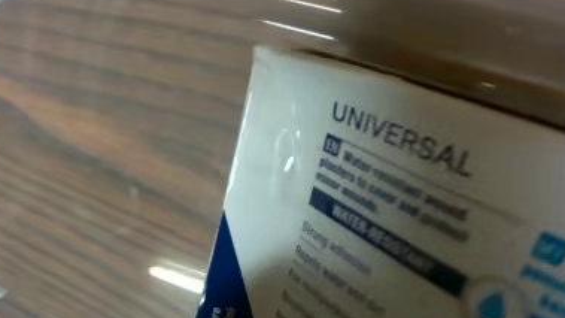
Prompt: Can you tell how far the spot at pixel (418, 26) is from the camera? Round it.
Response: That's 0.11 meters.

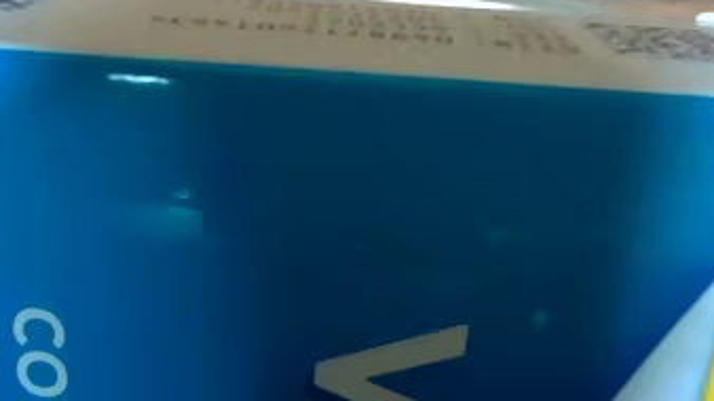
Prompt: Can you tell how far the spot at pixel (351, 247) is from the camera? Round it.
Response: That's 0.05 meters.

